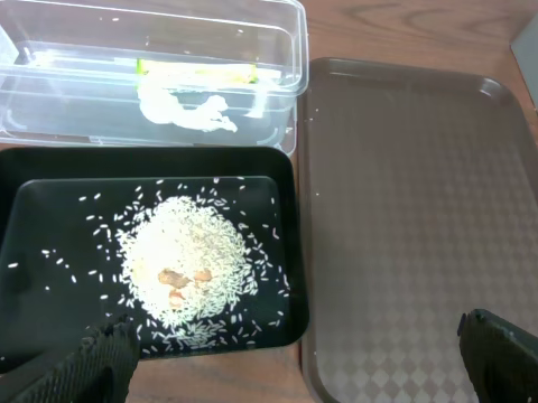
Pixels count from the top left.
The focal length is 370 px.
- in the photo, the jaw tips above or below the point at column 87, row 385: above
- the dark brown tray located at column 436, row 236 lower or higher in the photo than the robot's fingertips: higher
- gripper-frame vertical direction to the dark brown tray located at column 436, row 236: down
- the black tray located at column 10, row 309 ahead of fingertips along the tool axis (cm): 15.4
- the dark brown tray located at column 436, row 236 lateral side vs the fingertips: right
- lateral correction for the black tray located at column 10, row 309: left
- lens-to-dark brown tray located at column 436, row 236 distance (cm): 38.4
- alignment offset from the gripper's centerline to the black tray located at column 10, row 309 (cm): left: 23.3, then down: 13.6
